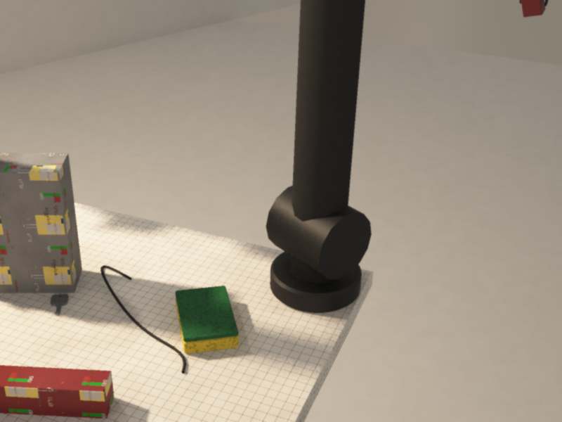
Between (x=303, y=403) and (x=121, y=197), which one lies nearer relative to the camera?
(x=303, y=403)

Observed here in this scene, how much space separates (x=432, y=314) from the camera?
103.61 inches

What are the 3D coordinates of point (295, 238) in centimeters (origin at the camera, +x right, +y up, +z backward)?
(2.0, -3.9, -110.0)

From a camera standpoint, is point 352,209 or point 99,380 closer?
point 99,380

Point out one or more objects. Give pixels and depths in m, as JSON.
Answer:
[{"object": "key", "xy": [59, 302], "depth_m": 1.130}]

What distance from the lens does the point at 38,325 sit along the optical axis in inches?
42.78

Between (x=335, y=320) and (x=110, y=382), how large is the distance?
338 millimetres

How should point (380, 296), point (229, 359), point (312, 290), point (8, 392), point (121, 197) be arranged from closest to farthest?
point (8, 392)
point (229, 359)
point (312, 290)
point (380, 296)
point (121, 197)

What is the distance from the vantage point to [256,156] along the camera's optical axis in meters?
3.671

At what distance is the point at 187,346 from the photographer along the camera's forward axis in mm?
1035

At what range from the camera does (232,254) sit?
49.67 inches

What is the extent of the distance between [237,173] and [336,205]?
2.455 meters

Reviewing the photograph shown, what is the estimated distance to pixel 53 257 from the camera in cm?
112.3

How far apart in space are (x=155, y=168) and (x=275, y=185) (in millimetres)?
567

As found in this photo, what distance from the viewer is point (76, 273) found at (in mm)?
1171

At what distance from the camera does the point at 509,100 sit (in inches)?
173.51

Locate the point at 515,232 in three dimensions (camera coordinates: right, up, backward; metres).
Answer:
(0.946, -0.086, -3.121)

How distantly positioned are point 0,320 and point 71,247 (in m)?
0.140
